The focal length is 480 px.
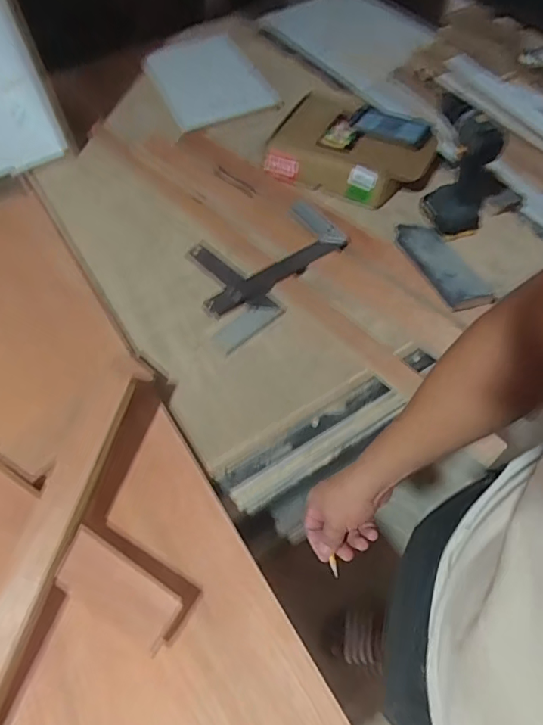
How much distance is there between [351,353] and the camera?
0.824m

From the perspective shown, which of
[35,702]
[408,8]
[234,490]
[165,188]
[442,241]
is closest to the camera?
[35,702]

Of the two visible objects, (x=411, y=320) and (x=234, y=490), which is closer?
(x=234, y=490)

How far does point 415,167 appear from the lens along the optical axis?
99.2 cm

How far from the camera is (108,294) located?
0.904 m

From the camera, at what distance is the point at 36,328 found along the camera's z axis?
903mm

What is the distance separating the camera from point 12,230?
979 mm

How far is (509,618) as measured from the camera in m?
0.255

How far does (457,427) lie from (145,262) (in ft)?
2.302

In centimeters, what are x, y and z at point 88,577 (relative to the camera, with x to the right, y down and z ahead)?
(-22.4, 26.3, 58.9)

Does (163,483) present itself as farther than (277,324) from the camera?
No

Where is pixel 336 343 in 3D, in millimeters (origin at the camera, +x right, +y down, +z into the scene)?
(115, -32, 839)

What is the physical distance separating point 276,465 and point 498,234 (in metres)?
0.668

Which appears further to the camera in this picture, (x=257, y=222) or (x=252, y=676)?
(x=257, y=222)

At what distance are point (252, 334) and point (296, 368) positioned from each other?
10.2 cm

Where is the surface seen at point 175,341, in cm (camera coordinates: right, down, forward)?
(-17.2, -3.7, 85.2)

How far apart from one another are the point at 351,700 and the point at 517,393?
941mm

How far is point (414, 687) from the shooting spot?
53.3cm

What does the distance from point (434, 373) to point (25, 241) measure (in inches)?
34.20

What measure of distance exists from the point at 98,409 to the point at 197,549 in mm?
259

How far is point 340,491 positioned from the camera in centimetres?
56.3

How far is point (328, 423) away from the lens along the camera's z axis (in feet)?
2.537

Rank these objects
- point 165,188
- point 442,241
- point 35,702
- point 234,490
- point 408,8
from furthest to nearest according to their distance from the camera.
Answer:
point 408,8 > point 165,188 > point 442,241 > point 234,490 > point 35,702
